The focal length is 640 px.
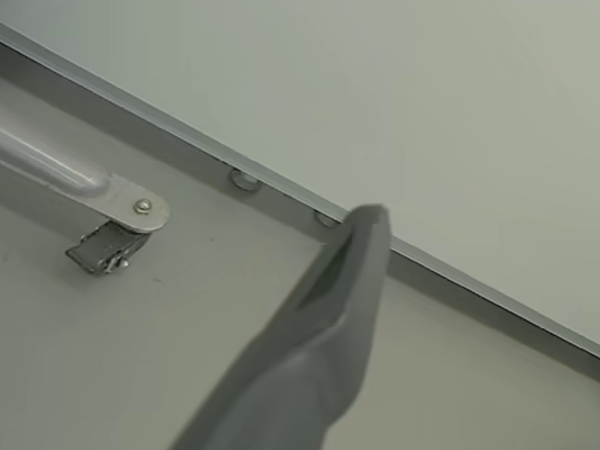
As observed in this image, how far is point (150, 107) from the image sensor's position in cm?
72.1

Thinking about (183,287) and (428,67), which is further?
(183,287)

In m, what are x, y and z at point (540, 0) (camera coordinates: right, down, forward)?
(0.211, -0.204, 0.533)

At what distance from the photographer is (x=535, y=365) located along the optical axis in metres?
0.849

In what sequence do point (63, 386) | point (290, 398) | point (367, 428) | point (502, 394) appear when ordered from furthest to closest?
point (502, 394) > point (367, 428) > point (63, 386) > point (290, 398)

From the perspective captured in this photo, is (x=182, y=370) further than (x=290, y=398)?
Yes

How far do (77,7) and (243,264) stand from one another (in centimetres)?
29.9

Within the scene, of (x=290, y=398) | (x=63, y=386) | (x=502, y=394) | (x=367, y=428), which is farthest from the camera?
(x=502, y=394)

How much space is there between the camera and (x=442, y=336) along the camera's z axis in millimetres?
806

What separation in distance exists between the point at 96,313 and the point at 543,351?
0.573 m

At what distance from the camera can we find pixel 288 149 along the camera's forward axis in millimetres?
711

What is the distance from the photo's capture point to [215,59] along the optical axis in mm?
662

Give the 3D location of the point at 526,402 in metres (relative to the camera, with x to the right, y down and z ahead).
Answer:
(0.288, 0.234, 0.795)

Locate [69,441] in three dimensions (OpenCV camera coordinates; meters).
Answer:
(-0.172, 0.168, 0.571)

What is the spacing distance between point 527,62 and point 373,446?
1.376 ft

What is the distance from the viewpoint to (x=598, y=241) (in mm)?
692

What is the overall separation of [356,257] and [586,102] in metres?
0.577

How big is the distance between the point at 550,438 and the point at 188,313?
0.464 m

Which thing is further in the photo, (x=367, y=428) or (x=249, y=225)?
(x=249, y=225)

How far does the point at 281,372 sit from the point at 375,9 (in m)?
0.555

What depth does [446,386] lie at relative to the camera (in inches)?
29.91

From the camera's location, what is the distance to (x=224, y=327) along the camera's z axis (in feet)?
2.267

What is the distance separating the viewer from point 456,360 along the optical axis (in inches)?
31.17
